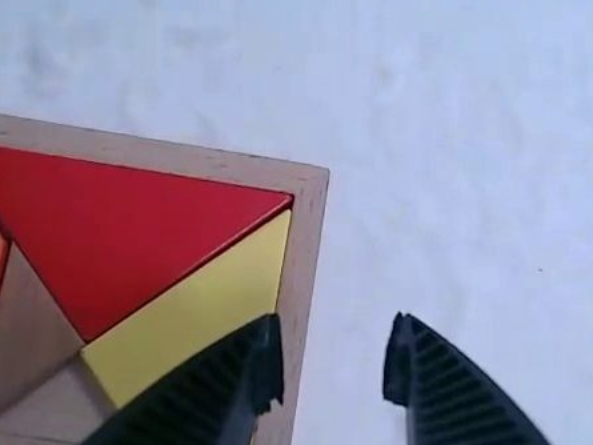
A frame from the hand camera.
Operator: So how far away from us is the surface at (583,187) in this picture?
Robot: 18.7 centimetres.
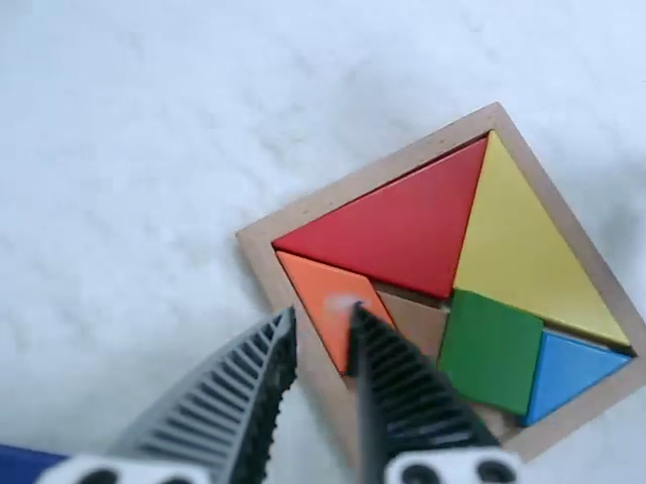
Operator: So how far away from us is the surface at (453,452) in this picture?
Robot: 7.7 centimetres.
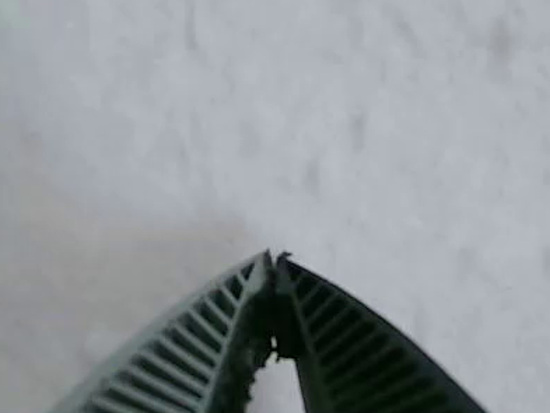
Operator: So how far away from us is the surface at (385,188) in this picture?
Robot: 13.5 centimetres.
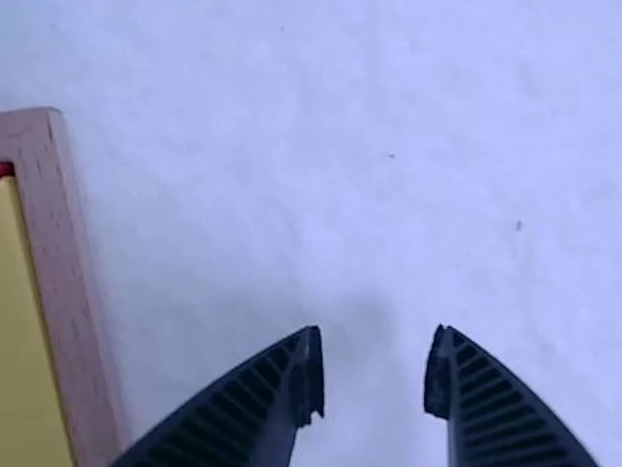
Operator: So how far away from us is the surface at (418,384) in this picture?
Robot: 13.6 centimetres.
